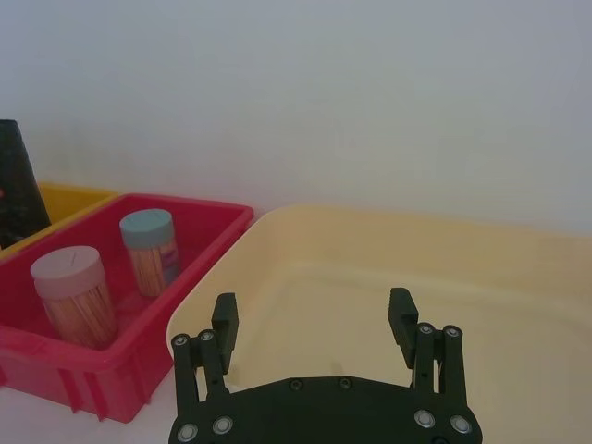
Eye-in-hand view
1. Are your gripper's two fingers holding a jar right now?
No, there is nothing held between my fingers.
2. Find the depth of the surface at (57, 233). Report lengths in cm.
36.2 cm
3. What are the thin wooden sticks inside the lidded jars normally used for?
They look like toothpicks, which are normally used for cleaning between teeth or picking up small bits of food.
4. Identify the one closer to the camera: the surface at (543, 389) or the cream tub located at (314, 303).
The surface at (543, 389)
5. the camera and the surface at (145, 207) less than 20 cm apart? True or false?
False
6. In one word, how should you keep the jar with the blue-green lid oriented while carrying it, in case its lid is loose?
Upright
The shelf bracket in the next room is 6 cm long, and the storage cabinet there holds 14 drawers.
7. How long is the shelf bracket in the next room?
The shelf bracket in the next room is 6 cm long.
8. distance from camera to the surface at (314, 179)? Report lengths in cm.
41.1 cm
